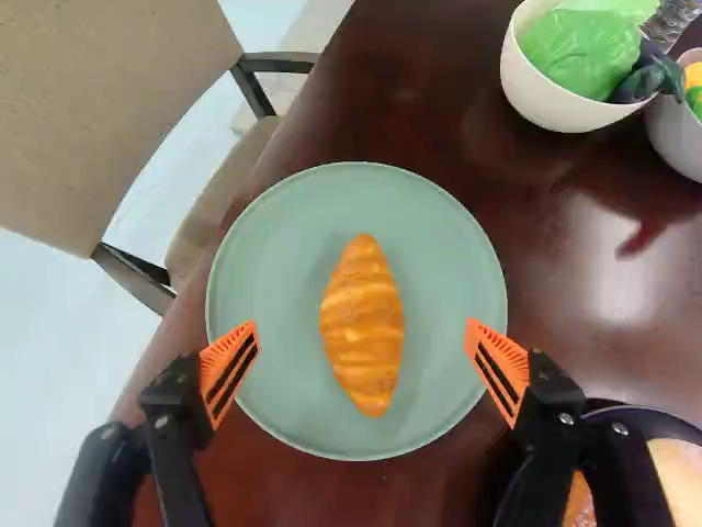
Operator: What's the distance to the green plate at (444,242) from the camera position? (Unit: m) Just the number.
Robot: 0.251
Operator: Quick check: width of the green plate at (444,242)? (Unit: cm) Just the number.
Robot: 25.8
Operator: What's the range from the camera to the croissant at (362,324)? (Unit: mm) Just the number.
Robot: 191
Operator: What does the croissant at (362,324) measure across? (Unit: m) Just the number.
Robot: 0.065
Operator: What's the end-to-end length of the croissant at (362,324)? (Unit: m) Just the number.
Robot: 0.142
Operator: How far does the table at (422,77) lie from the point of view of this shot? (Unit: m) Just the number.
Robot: 0.323
